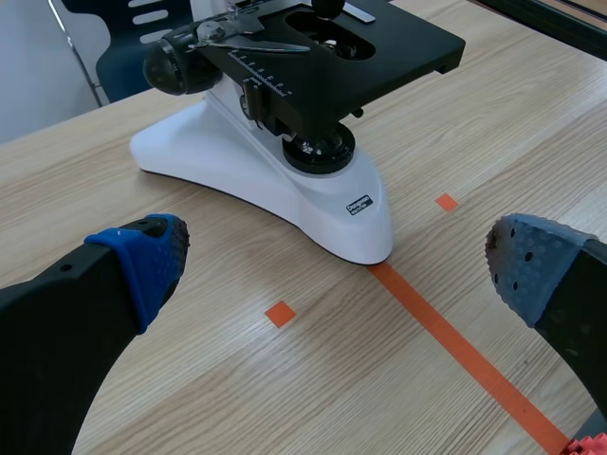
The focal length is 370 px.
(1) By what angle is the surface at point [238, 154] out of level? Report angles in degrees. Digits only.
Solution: 29
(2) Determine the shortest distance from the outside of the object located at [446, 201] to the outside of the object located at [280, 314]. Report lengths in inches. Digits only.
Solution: 8
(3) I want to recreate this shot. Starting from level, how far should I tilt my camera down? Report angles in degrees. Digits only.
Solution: 53
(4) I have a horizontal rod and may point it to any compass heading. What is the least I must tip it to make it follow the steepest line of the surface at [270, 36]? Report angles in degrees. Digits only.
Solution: 4
